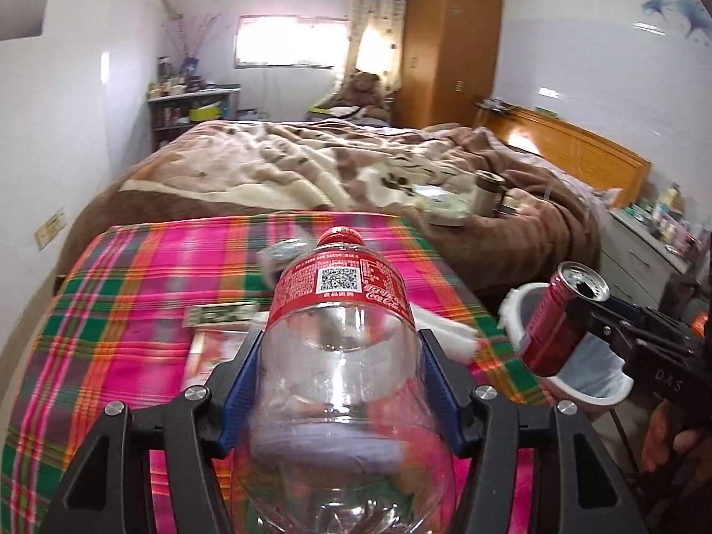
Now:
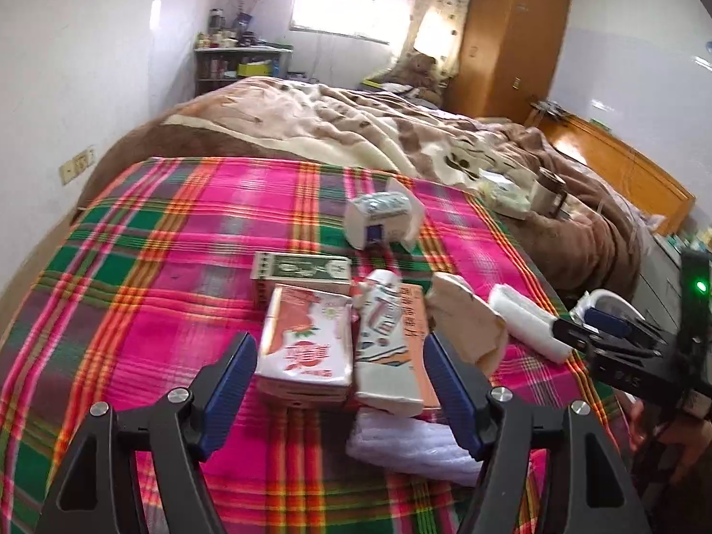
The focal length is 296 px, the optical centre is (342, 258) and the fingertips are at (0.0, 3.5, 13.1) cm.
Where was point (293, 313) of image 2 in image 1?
[210, 350]
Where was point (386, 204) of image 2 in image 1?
[288, 251]
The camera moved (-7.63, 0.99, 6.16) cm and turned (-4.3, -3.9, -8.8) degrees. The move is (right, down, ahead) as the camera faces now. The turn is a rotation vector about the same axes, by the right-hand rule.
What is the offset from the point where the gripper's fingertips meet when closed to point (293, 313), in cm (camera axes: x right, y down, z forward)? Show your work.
Match in image 1: (210, 350)
Lens distortion: too large to triangulate
Estimated depth ≈ 17.6 cm
Right of the camera = (x - centre x) · depth / focal length = (293 - 342) · 17.6 / 296 = -2.9 cm
Down from the camera = (y - centre y) · depth / focal length = (313 - 258) · 17.6 / 296 = 3.3 cm
Offset = (right, down, depth) - fingertips = (-2.9, 3.3, 17.6) - (0.0, 3.5, 13.1) = (-2.9, -0.2, 4.5) cm
Is that point where the fingertips would close? no
